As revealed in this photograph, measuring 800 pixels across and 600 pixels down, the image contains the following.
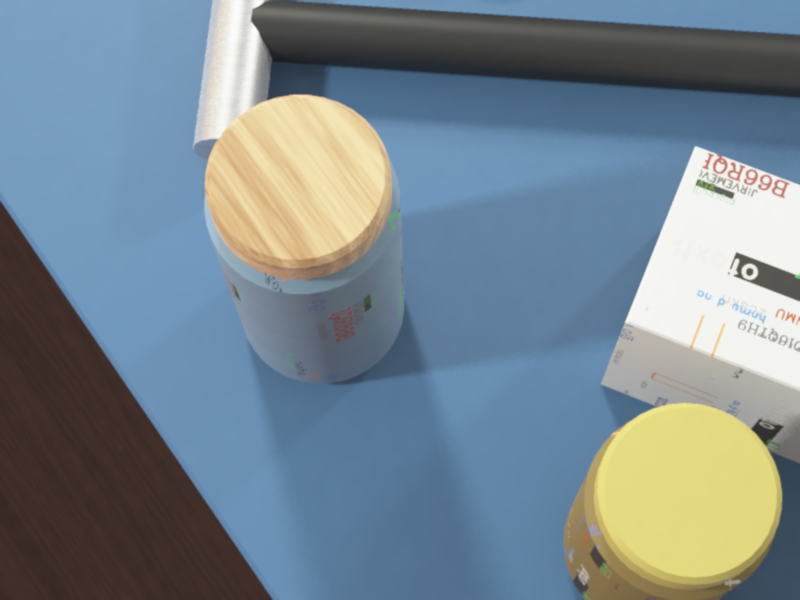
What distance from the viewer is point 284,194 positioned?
0.50 meters

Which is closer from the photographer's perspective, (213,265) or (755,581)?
(755,581)

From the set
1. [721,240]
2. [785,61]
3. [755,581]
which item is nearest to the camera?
[721,240]

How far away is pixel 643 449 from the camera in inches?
19.73

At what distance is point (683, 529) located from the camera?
1.618ft

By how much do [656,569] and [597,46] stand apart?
9.21 inches

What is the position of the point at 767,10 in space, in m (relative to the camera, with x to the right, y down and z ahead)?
(0.153, -0.121, 0.667)

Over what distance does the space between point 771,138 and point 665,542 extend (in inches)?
8.72

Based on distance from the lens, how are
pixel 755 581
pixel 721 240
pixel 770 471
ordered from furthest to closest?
pixel 755 581
pixel 721 240
pixel 770 471

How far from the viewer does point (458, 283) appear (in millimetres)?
631

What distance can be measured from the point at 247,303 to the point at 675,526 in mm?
161

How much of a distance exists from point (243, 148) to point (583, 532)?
168mm

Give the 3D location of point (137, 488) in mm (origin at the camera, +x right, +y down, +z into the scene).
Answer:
(-210, 151, 1275)

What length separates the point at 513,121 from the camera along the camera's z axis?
65.3 centimetres

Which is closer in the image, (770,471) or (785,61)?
(770,471)

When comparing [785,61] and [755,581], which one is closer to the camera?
[755,581]

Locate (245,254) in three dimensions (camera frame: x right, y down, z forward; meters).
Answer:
(-0.048, -0.014, 0.495)

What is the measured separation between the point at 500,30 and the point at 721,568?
248mm

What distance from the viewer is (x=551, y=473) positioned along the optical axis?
60.7 cm

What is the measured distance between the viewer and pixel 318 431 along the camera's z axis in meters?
0.61

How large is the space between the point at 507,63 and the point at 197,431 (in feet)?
0.63

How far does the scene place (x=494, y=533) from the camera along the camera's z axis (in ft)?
1.97

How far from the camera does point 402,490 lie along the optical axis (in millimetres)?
606
